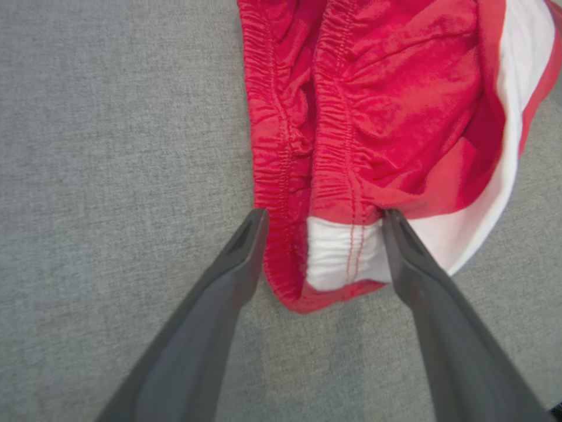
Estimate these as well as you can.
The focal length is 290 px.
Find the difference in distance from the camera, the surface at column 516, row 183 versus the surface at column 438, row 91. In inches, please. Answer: 1.0 inches
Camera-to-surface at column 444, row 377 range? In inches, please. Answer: 2.3 inches
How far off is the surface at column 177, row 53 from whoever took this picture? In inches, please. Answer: 6.0 inches
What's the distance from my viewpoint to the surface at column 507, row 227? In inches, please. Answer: 5.8 inches
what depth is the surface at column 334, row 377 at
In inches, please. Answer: 4.9 inches
